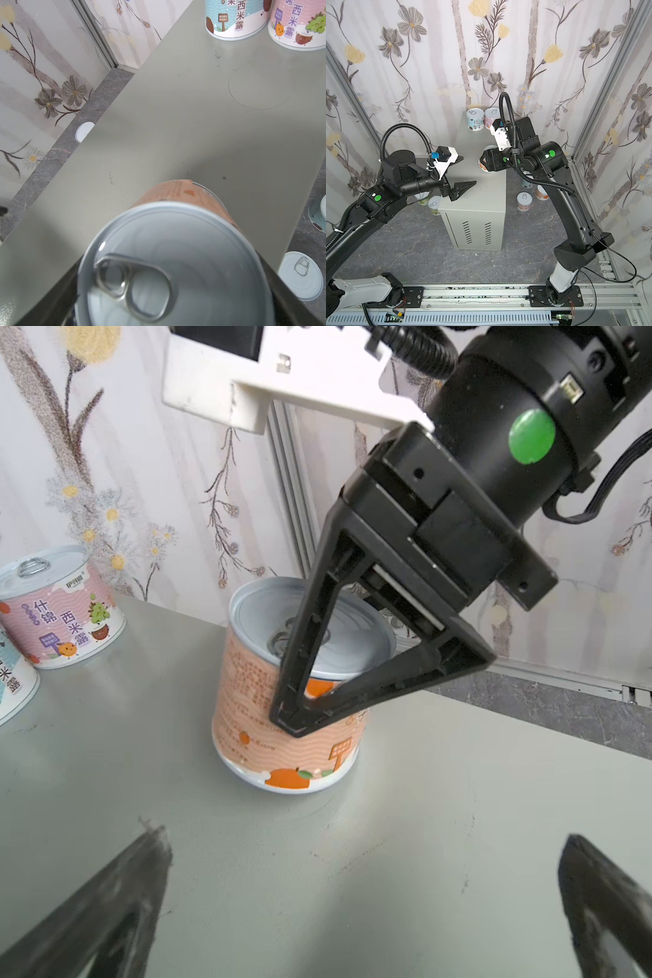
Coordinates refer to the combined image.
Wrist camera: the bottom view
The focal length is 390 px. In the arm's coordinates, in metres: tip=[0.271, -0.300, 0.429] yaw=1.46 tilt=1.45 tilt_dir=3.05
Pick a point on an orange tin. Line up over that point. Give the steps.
Orange tin: pixel (256, 701)
Going straight down, the gripper lands at: (389, 968)
Error right in the picture: about -0.042 m
Error up in the picture: about 0.062 m
Picture right, in the arm's axes = (cos(yaw), sin(yaw)) = (cos(1.46), sin(1.46)) = (0.111, 0.994)
Picture up, in the arm's axes = (-sin(yaw), cos(yaw)) = (-0.994, 0.111)
Move = error right * picture right + error up * picture up = -0.042 * (0.111, 0.994) + 0.062 * (-0.994, 0.111) = (-0.066, -0.035) m
Target = tip + move = (0.271, -0.300) + (-0.066, -0.035) = (0.205, -0.335) m
Distance to move = sqrt((-0.066)^2 + (-0.035)^2) = 0.075 m
Lined up before the move (within 0.02 m)? 0.075 >= 0.02, so no
